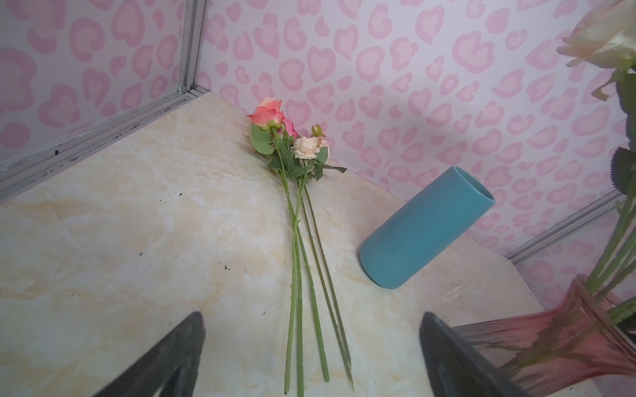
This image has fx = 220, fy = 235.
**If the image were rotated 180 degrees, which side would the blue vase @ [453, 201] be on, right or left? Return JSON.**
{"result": "left"}

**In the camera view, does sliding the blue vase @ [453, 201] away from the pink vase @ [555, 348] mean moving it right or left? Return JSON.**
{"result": "left"}

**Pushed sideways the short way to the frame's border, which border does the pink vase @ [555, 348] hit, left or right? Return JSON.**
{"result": "right"}

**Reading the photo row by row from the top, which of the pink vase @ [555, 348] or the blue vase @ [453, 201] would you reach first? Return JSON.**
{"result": "the blue vase"}

